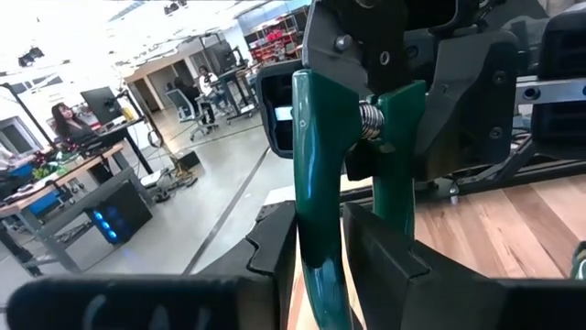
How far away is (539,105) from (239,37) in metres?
6.163

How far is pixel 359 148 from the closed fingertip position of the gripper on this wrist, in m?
0.030

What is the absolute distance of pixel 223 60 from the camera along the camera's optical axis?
573.0 centimetres

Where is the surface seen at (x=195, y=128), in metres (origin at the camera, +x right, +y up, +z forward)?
(-2.000, 0.779, 5.963)

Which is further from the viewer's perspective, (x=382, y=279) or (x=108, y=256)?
(x=108, y=256)

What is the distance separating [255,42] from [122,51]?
92.52 inches

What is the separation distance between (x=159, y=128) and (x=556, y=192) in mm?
5832

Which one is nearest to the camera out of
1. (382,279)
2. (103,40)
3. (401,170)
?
(382,279)

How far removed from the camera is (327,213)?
0.095 m

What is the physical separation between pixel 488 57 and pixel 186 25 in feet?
20.500

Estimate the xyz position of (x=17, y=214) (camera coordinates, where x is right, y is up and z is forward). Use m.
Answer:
(-2.775, -0.466, 2.939)

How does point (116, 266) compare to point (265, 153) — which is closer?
point (116, 266)

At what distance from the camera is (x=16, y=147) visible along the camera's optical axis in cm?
386.7

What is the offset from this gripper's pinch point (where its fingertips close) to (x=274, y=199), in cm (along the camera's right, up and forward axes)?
(-7.1, -7.5, 76.9)

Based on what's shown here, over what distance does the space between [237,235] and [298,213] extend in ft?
8.611

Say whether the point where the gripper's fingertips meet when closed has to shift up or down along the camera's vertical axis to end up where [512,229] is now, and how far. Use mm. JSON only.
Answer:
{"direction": "down", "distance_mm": 78}

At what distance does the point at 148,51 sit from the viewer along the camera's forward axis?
5.296m

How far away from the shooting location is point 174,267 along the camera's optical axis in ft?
8.268

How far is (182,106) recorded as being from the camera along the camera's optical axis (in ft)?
18.875

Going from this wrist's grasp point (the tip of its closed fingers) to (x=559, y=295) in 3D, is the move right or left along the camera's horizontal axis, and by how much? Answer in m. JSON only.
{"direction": "right", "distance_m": 0.021}

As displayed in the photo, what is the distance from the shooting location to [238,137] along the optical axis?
206.51 inches

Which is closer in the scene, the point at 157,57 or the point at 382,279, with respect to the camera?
the point at 382,279

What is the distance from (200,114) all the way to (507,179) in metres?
5.867

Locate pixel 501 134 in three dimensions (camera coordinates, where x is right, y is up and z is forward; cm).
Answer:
(9.3, 1.5, 13.2)

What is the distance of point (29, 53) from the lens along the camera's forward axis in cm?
422.1

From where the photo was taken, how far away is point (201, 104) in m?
5.851

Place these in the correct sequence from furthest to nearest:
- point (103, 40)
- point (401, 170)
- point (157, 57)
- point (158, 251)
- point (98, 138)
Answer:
point (157, 57), point (103, 40), point (98, 138), point (158, 251), point (401, 170)
